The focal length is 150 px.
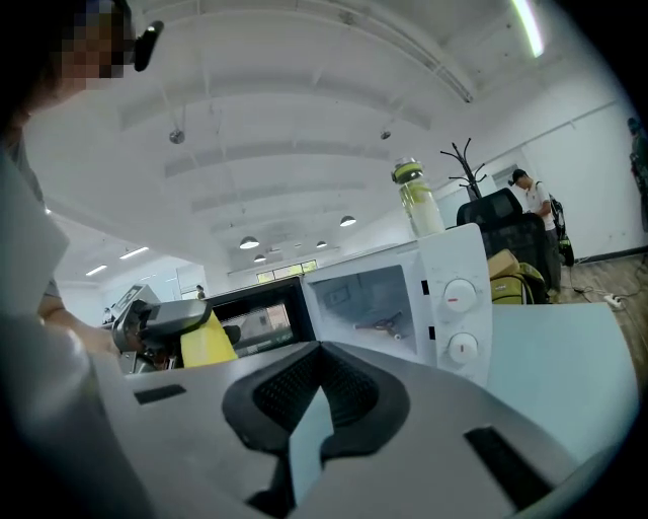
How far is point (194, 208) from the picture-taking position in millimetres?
3241

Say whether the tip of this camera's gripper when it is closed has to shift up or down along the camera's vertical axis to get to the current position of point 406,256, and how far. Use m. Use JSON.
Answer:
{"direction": "up", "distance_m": 0.064}

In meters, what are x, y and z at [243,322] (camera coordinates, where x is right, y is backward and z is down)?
(-0.205, -0.349, 0.148)

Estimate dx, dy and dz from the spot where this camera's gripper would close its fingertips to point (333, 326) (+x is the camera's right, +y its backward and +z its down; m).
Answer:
(0.036, -0.359, 0.145)

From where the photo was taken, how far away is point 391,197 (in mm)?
4620

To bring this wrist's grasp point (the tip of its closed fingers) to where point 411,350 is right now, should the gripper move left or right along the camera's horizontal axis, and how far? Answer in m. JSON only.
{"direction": "right", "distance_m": 0.180}

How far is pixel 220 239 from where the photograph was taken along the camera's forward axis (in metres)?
4.88

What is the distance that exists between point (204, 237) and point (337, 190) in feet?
15.49

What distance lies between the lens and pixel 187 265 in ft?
13.37

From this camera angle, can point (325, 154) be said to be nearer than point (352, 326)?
No

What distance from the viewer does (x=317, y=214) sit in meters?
5.56

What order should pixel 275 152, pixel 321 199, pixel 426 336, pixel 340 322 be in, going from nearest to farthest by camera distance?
pixel 426 336, pixel 340 322, pixel 275 152, pixel 321 199

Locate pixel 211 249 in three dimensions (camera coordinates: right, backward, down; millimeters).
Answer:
(-4033, -4729, -515)

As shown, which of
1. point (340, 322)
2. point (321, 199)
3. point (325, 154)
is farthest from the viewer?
point (321, 199)

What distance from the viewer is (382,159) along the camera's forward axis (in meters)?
3.82

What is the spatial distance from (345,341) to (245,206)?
4714 millimetres

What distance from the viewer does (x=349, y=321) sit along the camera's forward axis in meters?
0.51

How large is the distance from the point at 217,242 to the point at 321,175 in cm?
433.1

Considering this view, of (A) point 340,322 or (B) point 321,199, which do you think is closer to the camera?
(A) point 340,322

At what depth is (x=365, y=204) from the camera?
18.386 feet

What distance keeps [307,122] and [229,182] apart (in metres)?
2.24

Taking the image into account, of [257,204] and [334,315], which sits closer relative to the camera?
[334,315]

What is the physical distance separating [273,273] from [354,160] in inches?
206.82

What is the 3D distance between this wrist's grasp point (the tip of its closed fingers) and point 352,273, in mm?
211

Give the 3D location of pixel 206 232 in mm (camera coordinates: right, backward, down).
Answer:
(-3906, -4279, -1046)

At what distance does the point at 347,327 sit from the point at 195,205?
4.71 metres

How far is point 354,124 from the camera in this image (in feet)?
8.22
